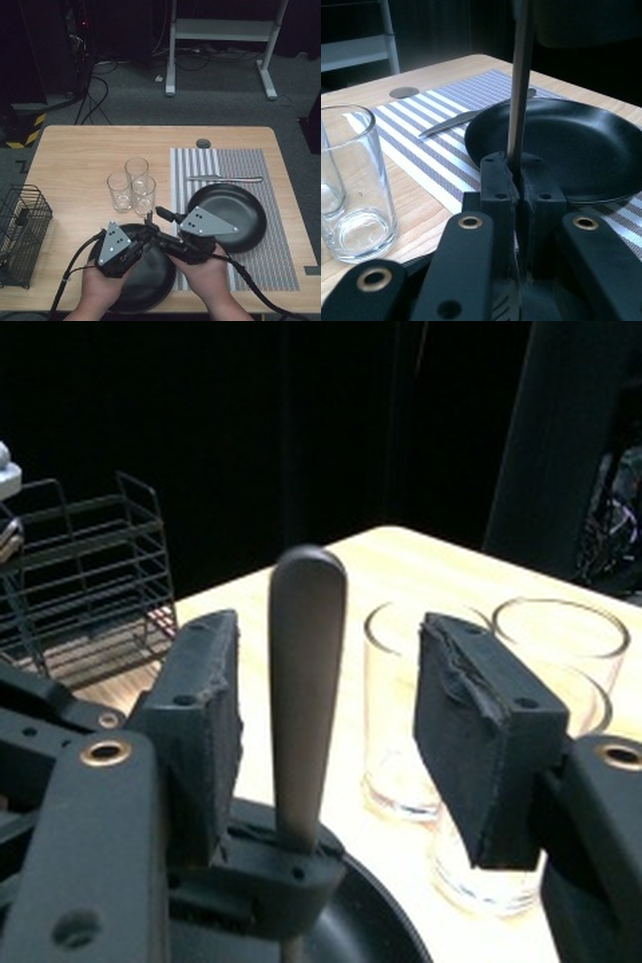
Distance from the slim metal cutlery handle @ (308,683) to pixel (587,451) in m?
1.520 m.
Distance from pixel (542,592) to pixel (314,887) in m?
0.481 m.
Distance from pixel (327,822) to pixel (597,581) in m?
1.618 m.
